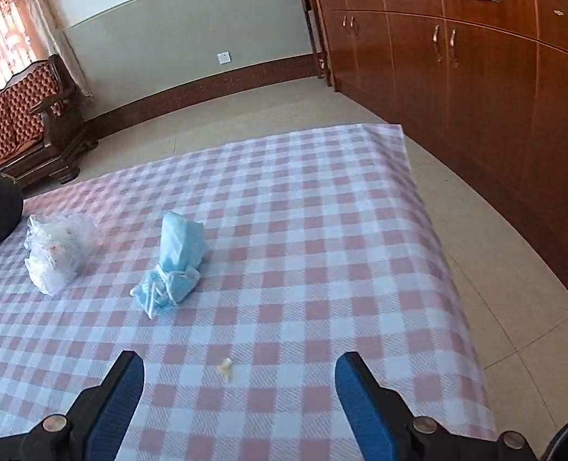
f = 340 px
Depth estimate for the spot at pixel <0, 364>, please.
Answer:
Roughly 19.5 centimetres from the viewpoint.
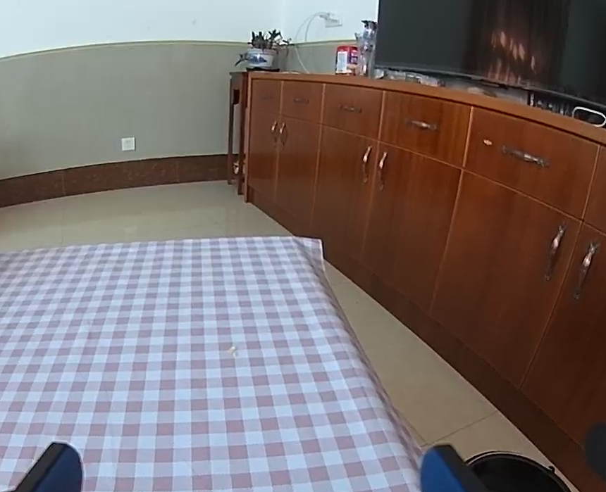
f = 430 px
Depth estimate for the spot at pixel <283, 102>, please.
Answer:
Roughly 196.7 centimetres from the viewpoint.
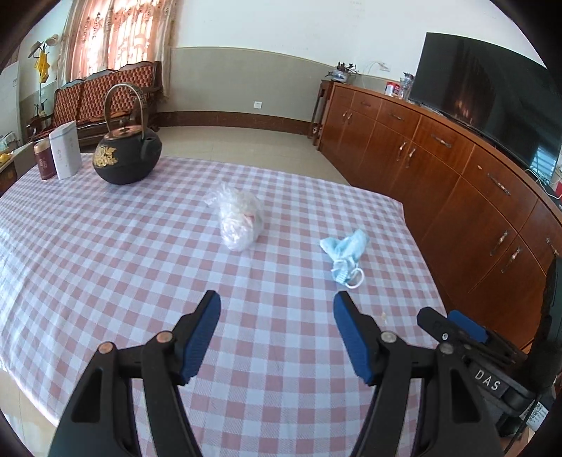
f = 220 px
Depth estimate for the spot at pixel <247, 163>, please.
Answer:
Roughly 150.4 centimetres from the viewpoint.
